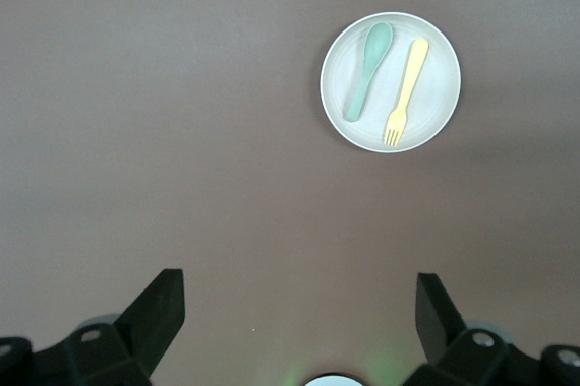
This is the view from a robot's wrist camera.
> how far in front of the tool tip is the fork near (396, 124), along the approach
43.1 centimeters
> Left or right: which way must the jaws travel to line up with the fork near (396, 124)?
right
